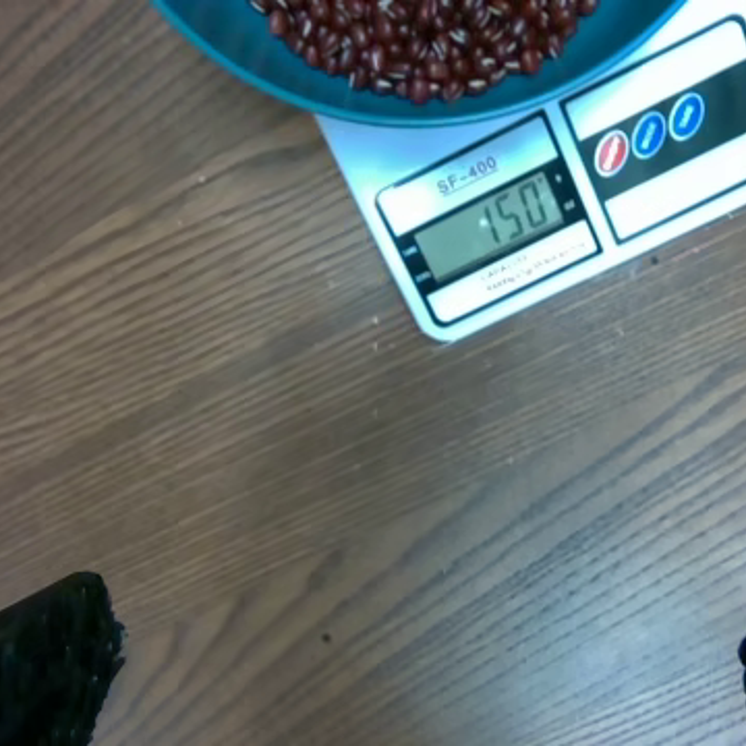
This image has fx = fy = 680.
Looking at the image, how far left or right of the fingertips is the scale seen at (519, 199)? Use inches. 1.1 inches to the right
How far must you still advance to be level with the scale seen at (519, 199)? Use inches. 7.1 inches
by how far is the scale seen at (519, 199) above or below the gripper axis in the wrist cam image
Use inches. 0.8 inches up
